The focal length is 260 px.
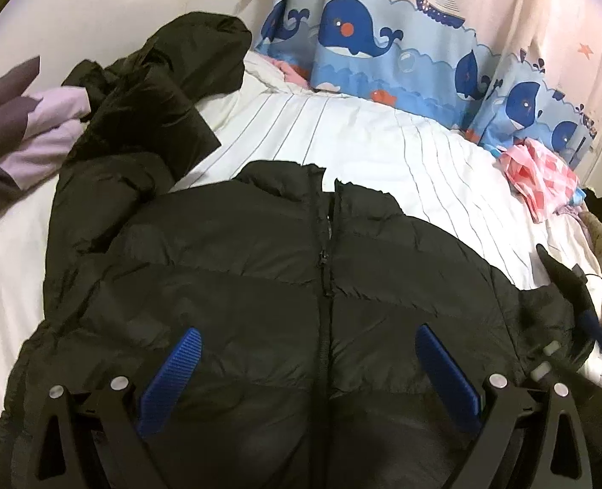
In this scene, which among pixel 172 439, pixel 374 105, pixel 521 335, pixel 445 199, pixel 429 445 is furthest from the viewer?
pixel 374 105

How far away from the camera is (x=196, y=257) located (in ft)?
0.807

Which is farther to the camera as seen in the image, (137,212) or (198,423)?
(137,212)

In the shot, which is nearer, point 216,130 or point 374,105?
point 216,130

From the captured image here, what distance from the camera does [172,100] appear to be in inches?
9.79

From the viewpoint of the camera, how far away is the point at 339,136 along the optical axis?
622 mm

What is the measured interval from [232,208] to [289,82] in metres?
0.715

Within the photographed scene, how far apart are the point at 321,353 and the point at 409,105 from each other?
0.976 metres

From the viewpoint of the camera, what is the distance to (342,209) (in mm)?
362

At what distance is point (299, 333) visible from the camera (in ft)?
0.681

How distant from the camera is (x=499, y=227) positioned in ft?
1.569

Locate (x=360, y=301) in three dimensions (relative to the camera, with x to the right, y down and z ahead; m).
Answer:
(0.059, 0.057, 0.253)

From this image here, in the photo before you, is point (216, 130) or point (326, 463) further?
point (216, 130)

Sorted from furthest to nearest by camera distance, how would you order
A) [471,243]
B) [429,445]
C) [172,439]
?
[471,243]
[429,445]
[172,439]

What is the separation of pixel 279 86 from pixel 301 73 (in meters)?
0.178

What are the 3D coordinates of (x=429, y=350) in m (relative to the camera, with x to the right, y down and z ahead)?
(0.053, 0.043, 0.092)

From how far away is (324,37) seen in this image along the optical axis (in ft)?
2.287

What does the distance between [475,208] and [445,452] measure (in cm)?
54.2

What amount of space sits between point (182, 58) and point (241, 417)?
2.061 feet

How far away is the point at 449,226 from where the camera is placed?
44.5 cm

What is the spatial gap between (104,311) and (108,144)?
195 mm

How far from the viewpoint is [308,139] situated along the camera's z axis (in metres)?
0.580

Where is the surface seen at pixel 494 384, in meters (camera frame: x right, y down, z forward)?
(0.063, 0.045, 0.058)
